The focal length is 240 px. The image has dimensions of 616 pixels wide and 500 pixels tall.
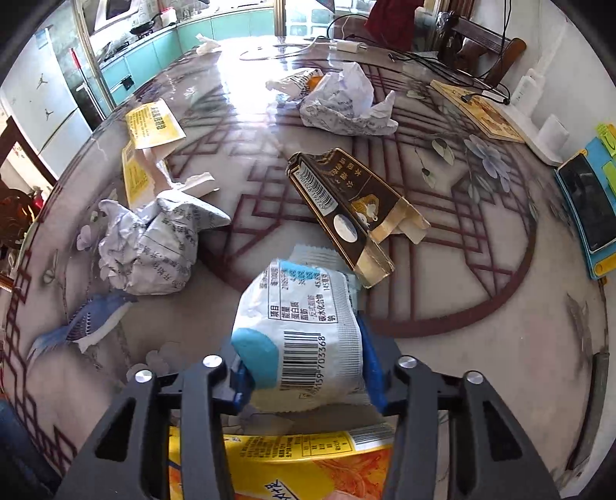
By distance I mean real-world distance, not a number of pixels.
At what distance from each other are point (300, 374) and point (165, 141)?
0.533 ft

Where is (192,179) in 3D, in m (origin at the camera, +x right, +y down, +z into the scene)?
(-0.094, -0.065, 0.167)

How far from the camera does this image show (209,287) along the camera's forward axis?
13.5cm

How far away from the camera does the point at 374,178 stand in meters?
0.139

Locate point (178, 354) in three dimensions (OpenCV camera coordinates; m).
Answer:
(-0.077, 0.056, 0.116)

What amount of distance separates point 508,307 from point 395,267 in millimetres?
104

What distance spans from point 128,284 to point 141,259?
17 millimetres

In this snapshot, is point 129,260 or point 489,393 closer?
point 489,393

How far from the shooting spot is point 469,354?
119 mm

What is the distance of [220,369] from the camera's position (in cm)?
7.3

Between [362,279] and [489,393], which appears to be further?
[362,279]

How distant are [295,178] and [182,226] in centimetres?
7.2

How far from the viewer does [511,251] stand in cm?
15.1

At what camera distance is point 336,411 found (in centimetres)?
10.7

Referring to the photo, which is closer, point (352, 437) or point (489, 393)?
point (489, 393)

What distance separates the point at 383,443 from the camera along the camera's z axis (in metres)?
0.072

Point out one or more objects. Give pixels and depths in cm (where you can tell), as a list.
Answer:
- opened yellow cardboard box [146, 154]: 12.1 cm
- blue bird motif [81, 323]
- flattened dark brown carton [354, 208]: 13.8 cm
- flat orange drink carton [308, 465]
- puffy white-and-blue snack packet [304, 339]: 8.4 cm

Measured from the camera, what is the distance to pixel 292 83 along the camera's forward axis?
17.8 centimetres
